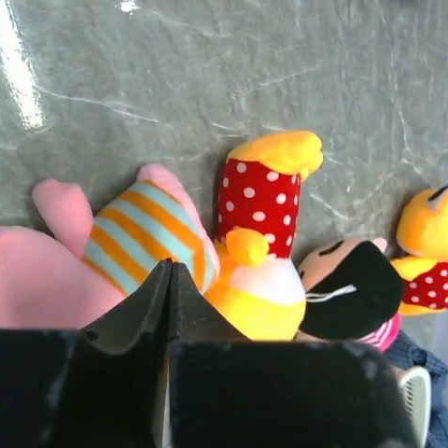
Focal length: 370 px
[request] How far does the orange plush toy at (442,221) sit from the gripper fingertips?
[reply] Something like 42.6 centimetres.
